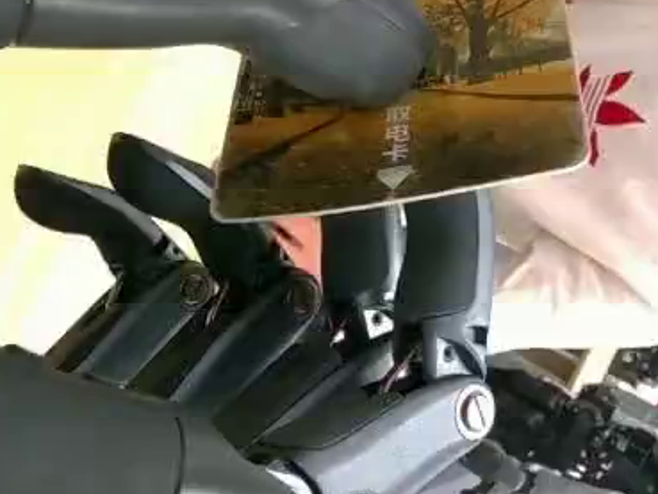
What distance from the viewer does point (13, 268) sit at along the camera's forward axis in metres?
0.470

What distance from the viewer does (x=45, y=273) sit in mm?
490

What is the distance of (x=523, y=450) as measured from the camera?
78.82 inches

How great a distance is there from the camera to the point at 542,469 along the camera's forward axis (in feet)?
6.070

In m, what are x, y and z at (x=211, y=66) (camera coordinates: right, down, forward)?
(-0.075, -0.118, 0.518)

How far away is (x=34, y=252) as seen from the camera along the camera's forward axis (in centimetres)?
47.8

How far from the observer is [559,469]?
73.31 inches

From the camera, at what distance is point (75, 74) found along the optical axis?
1.449 ft

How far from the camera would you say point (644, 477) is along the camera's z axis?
1.830m

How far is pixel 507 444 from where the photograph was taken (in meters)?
2.037
